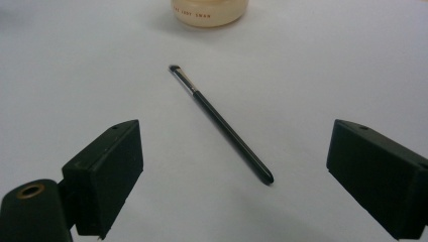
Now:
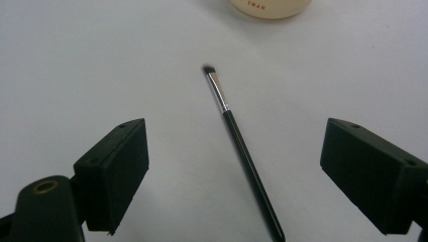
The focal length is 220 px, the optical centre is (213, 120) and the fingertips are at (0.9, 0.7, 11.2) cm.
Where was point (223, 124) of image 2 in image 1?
[196, 104]
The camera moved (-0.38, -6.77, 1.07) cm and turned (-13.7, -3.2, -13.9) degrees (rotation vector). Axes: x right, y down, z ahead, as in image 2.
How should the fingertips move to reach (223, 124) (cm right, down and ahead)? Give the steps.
Match in image 1: (196, 104)
Lens distortion: small
Without the rotation = (196, 104) rotated by (13.7, 3.2, 13.9) degrees = (219, 47)
Disparity in y = 47 − 124 = -77 px
Pixels from centre = 47 − 120 = -73 px
Depth = (focal length × move down − pixels from centre × move ahead) ÷ disparity = (220 × (-6.77) − (-73) × 1.07) ÷ (-77) = (-1489.4 − (-78.11)) ÷ (-77) = -1411.29 ÷ (-77) = 18.3 cm
Right of the camera = (x − centre x) × depth ÷ focal length = (223 − 213) × 18.3 ÷ 220 = 0.8 cm
Down from the camera = (y − centre y) × depth ÷ focal length = (124 − 120) × 18.3 ÷ 220 = 0.3 cm
From the fingertips = (right, down, depth) − fingertips = (0.8, 0.3, 18.3) − (0.9, 0.7, 11.2) = (-0.1, -0.4, 7.1) cm
Between the fingers? no
